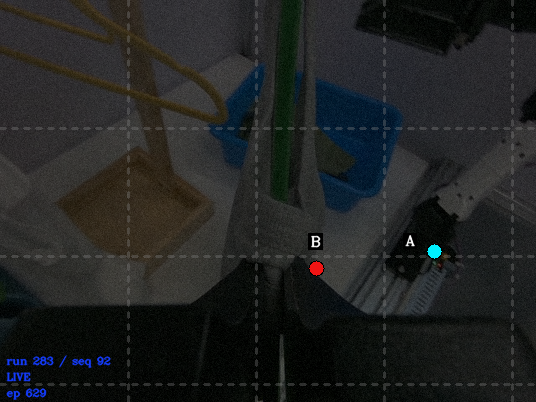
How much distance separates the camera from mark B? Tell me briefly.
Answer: Depth: 27 in.
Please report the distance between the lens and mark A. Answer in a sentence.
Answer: That's 28 in.
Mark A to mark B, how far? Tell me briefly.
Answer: Best guess: 10 in.
